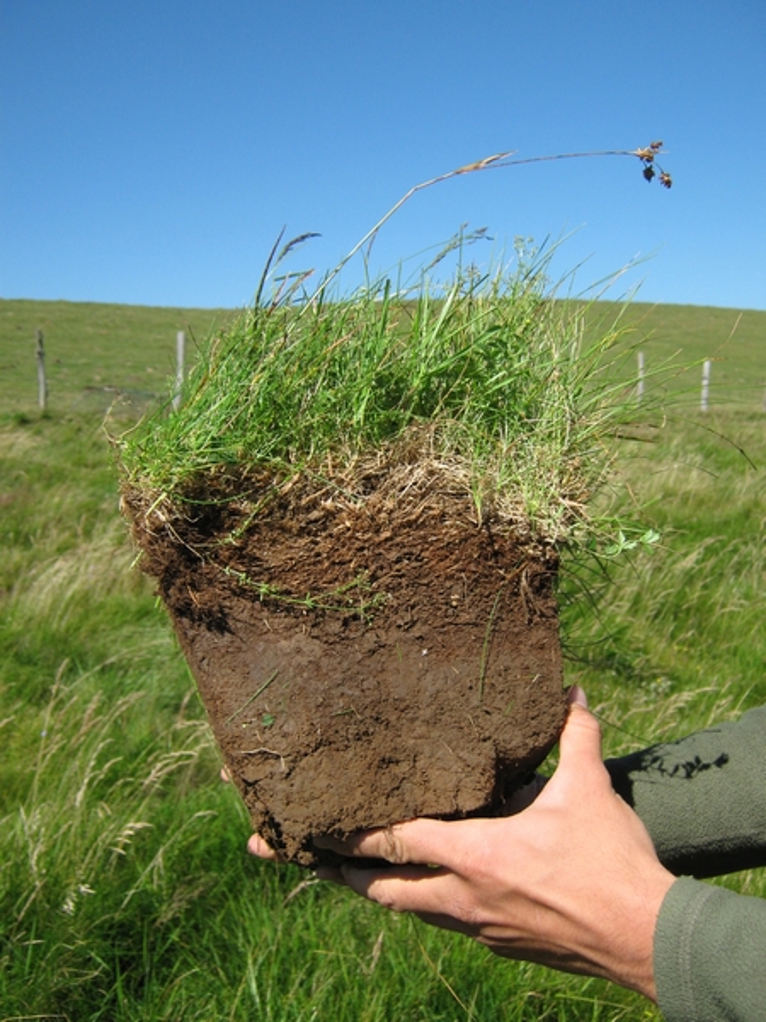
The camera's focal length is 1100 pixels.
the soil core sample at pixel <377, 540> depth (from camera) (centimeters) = 52
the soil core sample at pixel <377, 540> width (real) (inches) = 10
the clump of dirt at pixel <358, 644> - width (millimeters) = 233
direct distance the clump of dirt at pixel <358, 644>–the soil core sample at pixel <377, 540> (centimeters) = 5
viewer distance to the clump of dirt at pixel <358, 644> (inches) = 20
